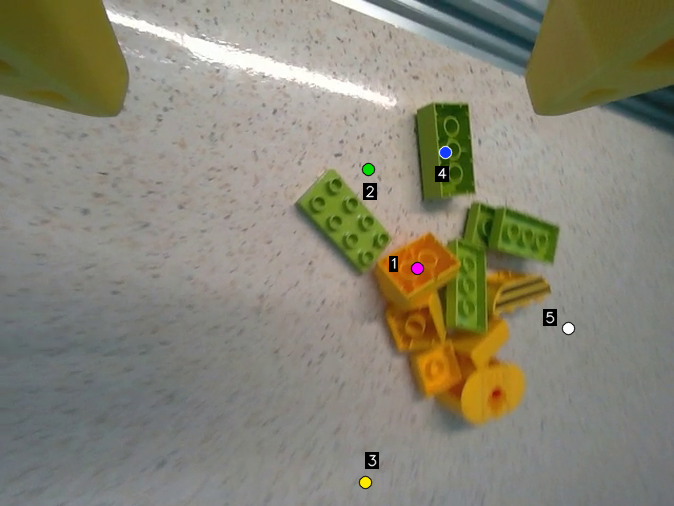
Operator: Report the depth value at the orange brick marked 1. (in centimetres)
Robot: 27 centimetres
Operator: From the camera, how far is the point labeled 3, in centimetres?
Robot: 29 centimetres
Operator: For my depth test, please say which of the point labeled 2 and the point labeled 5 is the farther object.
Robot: the point labeled 5
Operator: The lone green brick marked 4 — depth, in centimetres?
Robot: 28 centimetres
